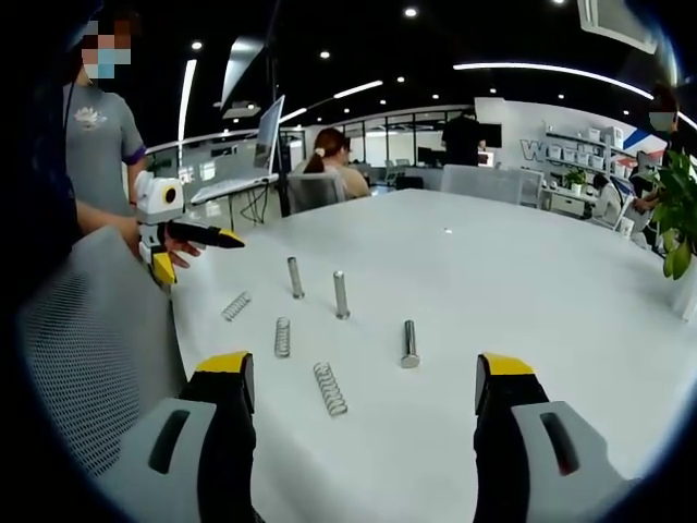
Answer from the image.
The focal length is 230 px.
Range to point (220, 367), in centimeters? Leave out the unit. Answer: 7.8
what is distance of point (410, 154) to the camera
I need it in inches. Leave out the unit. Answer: 206.6
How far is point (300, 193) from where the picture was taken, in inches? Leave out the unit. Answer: 49.6
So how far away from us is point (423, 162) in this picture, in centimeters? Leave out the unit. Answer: 498.3
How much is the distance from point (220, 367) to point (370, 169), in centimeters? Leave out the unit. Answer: 604.5
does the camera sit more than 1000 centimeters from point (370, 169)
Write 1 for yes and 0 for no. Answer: 0
